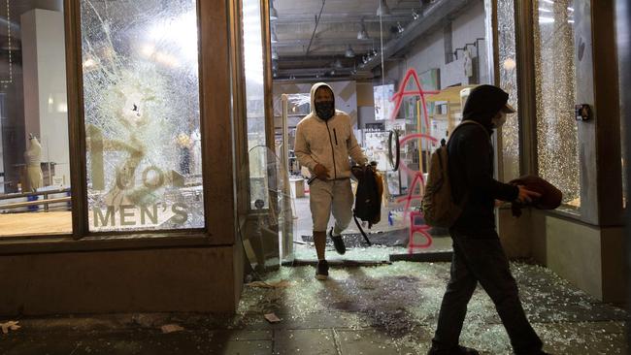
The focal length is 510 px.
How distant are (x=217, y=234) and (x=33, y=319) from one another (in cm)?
159

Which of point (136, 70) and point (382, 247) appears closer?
point (136, 70)

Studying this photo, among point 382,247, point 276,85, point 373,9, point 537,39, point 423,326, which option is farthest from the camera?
point 276,85

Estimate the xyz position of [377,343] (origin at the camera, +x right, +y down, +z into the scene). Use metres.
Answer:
(0.41, 1.12, 3.42)

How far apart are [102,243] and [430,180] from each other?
8.59ft

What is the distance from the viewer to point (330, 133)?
5098mm

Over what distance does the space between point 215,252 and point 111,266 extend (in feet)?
2.76

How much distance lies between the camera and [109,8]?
13.9 ft

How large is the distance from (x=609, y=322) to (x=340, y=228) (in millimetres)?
2570

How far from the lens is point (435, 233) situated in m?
6.24

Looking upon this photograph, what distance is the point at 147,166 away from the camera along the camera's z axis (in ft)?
13.9

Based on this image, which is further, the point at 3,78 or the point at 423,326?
the point at 3,78

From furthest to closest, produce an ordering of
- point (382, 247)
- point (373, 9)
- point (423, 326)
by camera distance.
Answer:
point (373, 9), point (382, 247), point (423, 326)

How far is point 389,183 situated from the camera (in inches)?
438

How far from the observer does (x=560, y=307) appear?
3.99 meters

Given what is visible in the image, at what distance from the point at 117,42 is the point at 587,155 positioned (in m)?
3.98

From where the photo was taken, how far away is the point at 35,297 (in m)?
4.04

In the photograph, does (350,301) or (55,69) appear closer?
(350,301)

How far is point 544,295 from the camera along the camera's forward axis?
4.28m

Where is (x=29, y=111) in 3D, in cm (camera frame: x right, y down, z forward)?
(-488, -114, 868)

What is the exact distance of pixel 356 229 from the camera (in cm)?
796

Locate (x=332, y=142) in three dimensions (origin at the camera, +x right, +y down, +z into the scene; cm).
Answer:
(17, -36, 510)

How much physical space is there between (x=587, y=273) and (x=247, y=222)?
302cm
